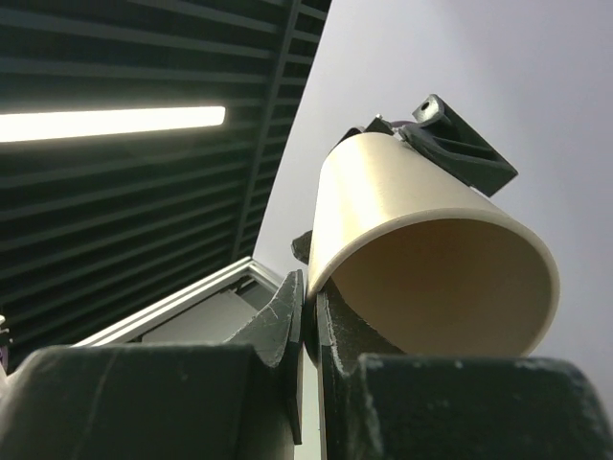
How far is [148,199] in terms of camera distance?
6.933ft

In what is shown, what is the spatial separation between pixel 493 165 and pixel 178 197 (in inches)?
88.54

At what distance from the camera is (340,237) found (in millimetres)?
120

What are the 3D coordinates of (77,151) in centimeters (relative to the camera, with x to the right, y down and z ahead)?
(-104.9, -37.1, 165.1)

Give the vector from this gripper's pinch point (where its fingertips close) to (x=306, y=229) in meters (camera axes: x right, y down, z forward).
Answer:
(-0.015, -0.033, 0.736)

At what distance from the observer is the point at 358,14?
69.2 centimetres

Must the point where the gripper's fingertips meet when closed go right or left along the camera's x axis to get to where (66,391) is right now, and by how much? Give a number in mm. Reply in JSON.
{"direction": "left", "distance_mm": 19}

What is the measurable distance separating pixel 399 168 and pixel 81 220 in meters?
2.059

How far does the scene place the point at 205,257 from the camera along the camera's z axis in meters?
2.753

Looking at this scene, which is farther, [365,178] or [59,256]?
[59,256]

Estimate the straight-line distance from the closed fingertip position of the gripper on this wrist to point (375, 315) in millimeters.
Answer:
48

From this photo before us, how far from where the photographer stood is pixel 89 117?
1.521 m

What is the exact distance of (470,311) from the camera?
0.522ft

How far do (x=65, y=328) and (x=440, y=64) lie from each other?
2.292 meters

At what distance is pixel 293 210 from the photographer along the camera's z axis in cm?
89.1

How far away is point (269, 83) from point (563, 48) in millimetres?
2010

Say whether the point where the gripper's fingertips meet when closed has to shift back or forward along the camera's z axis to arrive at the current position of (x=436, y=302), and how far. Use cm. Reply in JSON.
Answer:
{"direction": "forward", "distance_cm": 2.6}

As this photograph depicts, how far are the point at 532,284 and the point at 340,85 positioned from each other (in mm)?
692

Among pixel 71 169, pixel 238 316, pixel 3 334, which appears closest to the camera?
pixel 3 334

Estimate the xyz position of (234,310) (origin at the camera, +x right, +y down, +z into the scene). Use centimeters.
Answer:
(-66.8, 62.7, 315.0)

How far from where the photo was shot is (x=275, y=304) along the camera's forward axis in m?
0.106

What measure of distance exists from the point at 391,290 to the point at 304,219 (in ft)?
2.293

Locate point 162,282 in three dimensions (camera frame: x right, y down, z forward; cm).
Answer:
(-101.8, 31.1, 252.1)

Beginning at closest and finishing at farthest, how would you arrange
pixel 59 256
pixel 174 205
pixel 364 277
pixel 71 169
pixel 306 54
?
1. pixel 364 277
2. pixel 71 169
3. pixel 59 256
4. pixel 174 205
5. pixel 306 54

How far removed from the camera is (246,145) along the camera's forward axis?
8.164 ft

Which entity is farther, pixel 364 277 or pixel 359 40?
pixel 359 40
